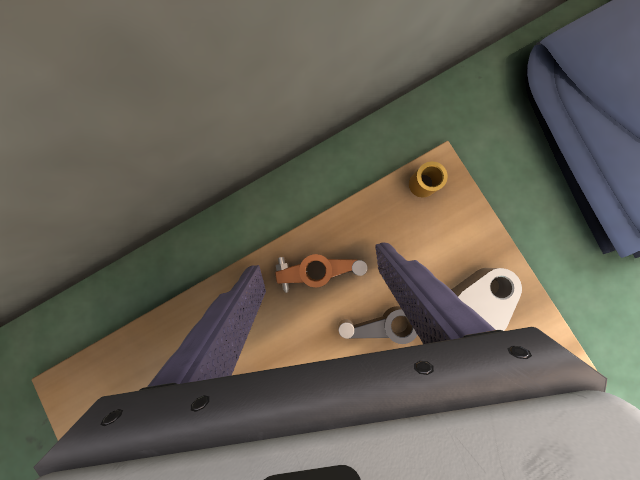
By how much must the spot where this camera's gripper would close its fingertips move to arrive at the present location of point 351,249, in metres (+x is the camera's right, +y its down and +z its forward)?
(0.028, -0.014, 0.019)

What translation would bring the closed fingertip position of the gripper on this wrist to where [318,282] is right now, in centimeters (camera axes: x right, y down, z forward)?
(-0.1, 1.2, 0.4)

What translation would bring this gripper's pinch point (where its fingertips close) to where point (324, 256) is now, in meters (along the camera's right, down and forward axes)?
(0.004, -0.008, 0.020)

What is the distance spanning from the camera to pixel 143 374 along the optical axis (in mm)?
226

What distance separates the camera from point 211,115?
6.01 inches

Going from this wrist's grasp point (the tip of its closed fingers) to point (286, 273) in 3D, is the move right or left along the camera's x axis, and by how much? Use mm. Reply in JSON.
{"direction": "left", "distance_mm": 27}

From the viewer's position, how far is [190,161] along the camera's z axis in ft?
0.596

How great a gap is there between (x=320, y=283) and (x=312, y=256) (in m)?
0.023

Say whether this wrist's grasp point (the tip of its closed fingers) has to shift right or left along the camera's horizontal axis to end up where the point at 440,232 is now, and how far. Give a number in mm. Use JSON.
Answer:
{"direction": "right", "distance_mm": 105}

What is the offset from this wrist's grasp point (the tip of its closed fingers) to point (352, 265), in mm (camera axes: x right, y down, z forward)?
(27, -2, 5)

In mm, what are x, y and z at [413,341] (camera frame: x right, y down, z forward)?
(79, 86, 218)

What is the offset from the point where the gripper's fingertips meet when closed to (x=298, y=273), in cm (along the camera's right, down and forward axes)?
(-1.7, 0.5, 0.8)

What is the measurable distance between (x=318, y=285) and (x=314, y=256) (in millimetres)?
24

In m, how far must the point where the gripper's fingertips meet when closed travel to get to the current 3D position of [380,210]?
0.075

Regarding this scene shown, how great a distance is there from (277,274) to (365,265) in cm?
7.3

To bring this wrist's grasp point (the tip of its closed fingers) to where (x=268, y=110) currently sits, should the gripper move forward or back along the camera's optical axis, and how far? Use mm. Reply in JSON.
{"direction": "back", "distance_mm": 32}

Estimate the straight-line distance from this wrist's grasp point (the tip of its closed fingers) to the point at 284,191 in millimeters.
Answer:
83

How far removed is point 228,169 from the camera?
0.715 feet

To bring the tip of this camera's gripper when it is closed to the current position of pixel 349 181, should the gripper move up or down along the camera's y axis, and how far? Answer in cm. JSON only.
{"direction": "up", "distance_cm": 7.7}

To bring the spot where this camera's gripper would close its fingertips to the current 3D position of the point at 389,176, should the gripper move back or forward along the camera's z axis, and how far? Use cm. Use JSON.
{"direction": "forward", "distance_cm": 2.3}
